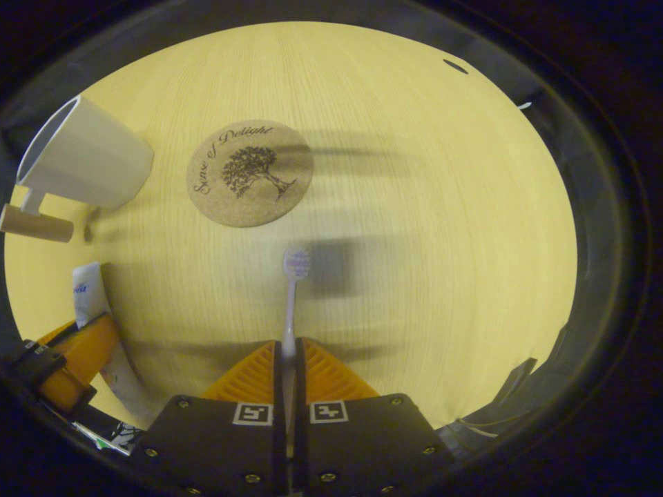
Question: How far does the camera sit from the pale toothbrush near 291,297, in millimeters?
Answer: The depth is 136 mm.

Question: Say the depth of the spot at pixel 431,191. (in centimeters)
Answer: Roughly 15.8 cm.

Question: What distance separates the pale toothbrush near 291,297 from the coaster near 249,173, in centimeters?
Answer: roughly 9.9 cm

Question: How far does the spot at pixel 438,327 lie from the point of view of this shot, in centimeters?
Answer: About 15.2 cm from the camera.

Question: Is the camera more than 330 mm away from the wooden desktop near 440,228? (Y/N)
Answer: N

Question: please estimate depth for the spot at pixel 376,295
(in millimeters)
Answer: It's about 146 mm away.

